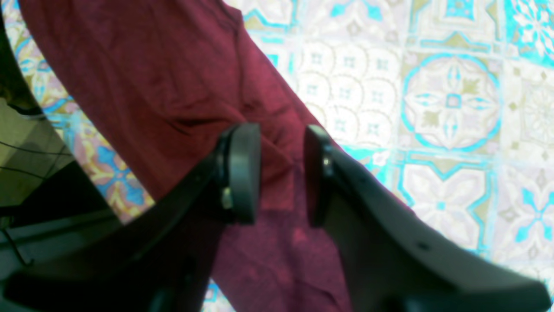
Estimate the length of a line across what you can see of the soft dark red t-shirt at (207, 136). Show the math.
True span ≈ 14.7 cm
Edges: (144, 185), (282, 79)
Apparent span = sqrt((282 - 144)^2 + (185 - 79)^2) = 174 px
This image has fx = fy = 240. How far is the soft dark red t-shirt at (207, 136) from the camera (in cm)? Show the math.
Depth = focal length * true span / apparent span = 240 * 14.7 / 174 = 20.3 cm
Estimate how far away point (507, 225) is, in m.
0.20
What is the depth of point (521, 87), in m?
0.20
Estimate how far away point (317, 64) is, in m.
0.21
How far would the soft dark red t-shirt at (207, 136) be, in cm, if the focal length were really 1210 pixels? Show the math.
Depth = focal length * true span / apparent span = 1210 * 14.7 / 174 = 102.2 cm
